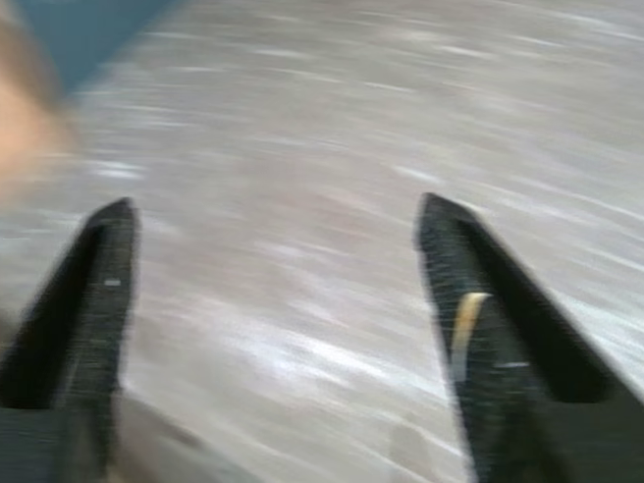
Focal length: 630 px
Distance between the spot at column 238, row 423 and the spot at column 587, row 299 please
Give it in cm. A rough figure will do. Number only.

18

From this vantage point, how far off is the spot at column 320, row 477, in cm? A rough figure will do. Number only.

30

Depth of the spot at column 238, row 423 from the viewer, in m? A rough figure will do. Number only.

0.32

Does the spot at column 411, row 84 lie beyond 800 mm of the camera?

no

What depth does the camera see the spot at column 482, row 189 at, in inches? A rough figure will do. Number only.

16

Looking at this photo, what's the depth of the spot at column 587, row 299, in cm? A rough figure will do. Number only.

34

